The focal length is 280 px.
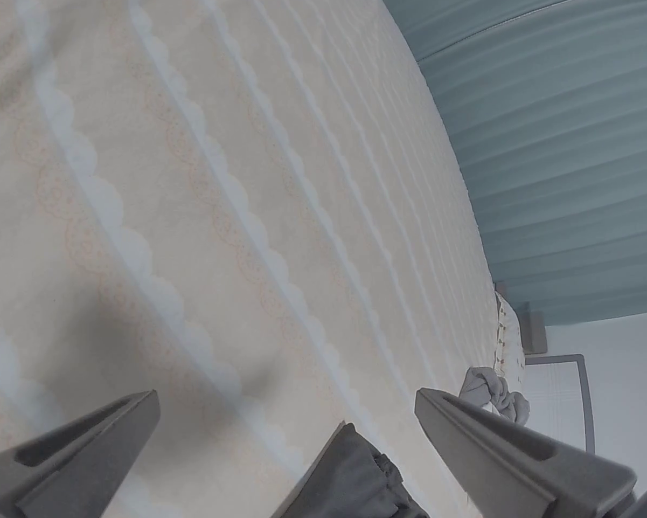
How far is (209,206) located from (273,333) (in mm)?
92

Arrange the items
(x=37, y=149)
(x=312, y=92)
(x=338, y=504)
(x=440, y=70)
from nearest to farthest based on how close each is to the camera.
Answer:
(x=37, y=149), (x=338, y=504), (x=312, y=92), (x=440, y=70)

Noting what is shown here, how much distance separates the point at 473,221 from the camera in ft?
3.613

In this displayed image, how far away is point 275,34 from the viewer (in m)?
0.241

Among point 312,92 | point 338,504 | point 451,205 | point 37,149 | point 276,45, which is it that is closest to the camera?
point 37,149

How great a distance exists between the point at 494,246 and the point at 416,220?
135.7 centimetres

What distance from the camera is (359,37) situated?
0.457 m

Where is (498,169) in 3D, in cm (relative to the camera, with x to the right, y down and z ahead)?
(91.6, -45.7, 131.7)

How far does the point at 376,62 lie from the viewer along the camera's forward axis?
49.8cm

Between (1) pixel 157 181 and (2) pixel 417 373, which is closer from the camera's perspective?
(1) pixel 157 181

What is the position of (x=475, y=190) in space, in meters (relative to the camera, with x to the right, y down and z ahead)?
(0.835, -0.366, 1.426)

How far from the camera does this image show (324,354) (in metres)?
0.217

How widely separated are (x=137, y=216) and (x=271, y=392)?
13.4cm

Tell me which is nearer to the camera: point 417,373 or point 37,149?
point 37,149

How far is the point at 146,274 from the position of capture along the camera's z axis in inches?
4.78

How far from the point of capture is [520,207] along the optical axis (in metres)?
1.346

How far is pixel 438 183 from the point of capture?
2.203 feet

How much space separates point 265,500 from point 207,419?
7.9 centimetres

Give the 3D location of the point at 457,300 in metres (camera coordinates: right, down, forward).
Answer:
(0.305, 0.093, 0.609)

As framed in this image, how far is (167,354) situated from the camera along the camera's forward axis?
122 mm

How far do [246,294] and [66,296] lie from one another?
101mm

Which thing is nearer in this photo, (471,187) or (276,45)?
(276,45)

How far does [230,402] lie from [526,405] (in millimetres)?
724
